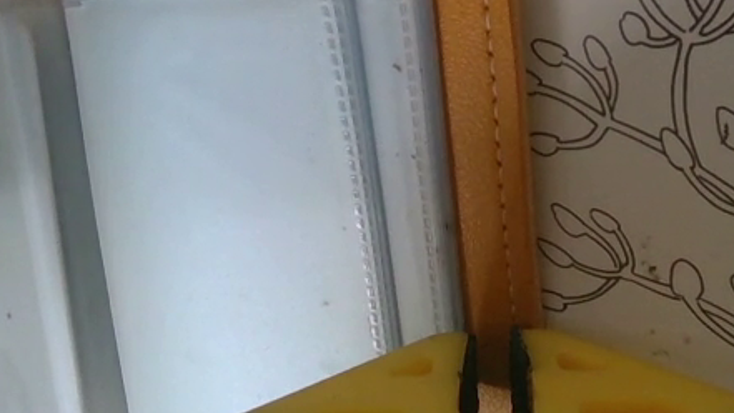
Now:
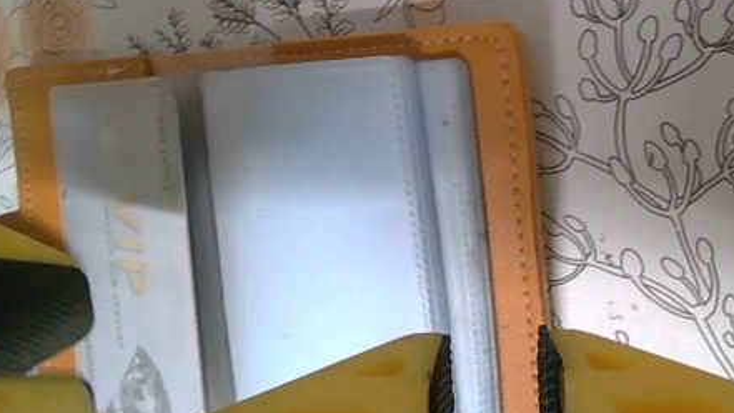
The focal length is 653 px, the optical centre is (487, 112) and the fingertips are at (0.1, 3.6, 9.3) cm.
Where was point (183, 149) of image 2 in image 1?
[43, 96]
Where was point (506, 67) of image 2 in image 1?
out of view
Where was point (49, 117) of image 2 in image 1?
out of view
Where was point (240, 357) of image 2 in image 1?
[135, 384]
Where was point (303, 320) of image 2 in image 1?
[215, 336]
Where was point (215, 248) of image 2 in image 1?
[94, 234]
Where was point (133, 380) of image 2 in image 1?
out of view
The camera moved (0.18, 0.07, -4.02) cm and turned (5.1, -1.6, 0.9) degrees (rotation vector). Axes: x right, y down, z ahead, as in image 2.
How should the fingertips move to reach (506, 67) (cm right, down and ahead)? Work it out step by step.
Match in image 1: out of view, so can't triangulate
Estimated depth ~ 12.2 cm
Right of the camera = (x - centre x) * depth / focal length = (506 - 487) * 12.2 / 653 = 0.4 cm
Down from the camera = (y - centre y) * depth / focal length = (67 - 112) * 12.2 / 653 = -0.8 cm
From the fingertips = (right, down, depth) - fingertips = (0.4, -0.8, 12.2) - (0.1, 3.6, 9.3) = (0.3, -4.4, 2.9) cm
Would closing now pinch that exact spot? no
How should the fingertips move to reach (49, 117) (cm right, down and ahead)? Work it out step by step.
Match in image 1: out of view, so can't triangulate
Estimated depth ~ 17.5 cm
Right of the camera ~ -11.9 cm
Down from the camera ~ 0.1 cm
From the fingertips = (right, down, depth) - fingertips = (-11.9, 0.1, 17.5) - (0.1, 3.6, 9.3) = (-12.0, -3.5, 8.2) cm
Would closing now pinch that exact spot? no
